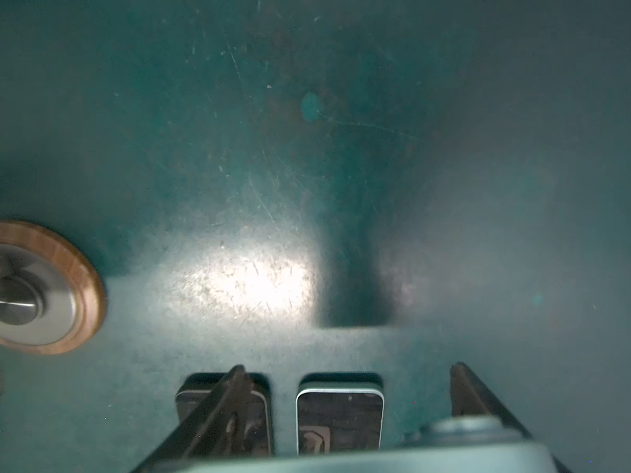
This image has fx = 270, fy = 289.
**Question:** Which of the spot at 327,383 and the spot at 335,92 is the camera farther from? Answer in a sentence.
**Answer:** That would be the spot at 327,383.

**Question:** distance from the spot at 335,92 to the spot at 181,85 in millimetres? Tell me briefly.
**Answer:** Roughly 89 mm.

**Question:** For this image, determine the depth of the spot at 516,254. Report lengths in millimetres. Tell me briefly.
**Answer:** Around 177 mm.

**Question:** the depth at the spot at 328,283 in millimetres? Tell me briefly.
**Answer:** About 193 mm.

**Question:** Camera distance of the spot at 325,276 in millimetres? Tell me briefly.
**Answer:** Somewhere near 191 mm.

